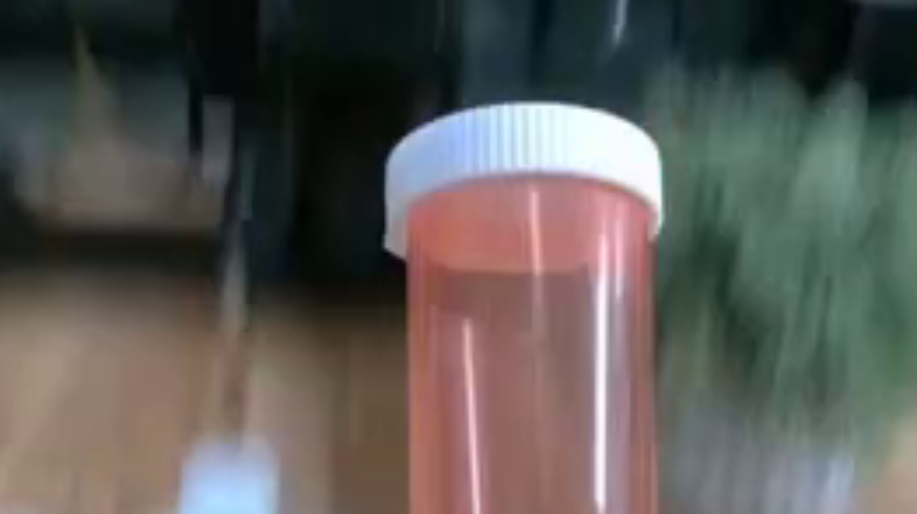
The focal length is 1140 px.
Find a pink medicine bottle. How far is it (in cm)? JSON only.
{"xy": [533, 473], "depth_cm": 9.9}
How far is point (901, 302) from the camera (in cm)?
33.9
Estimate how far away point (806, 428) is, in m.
0.351
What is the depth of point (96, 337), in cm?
48.9
